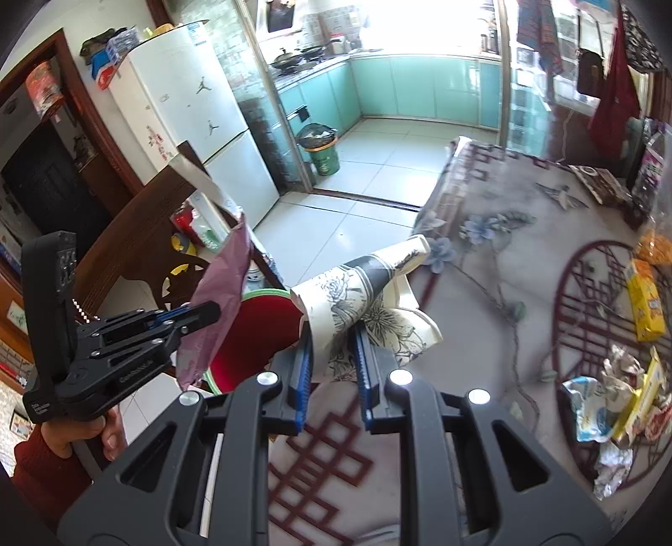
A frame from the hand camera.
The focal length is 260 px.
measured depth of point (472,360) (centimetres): 25.4
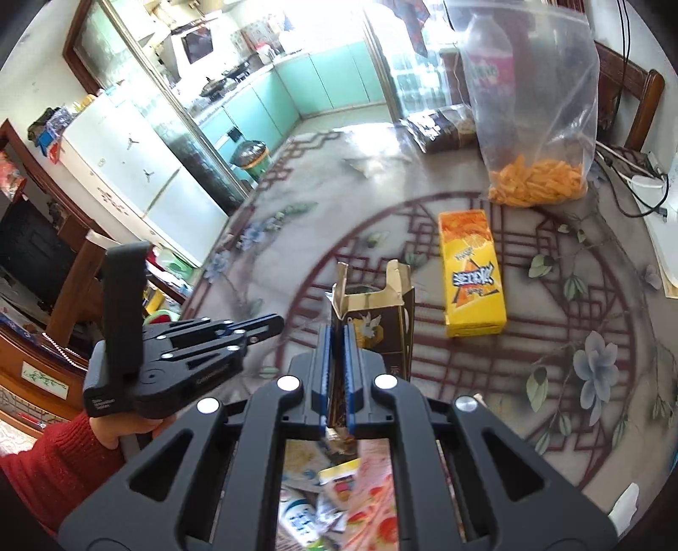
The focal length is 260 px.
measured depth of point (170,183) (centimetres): 144.0
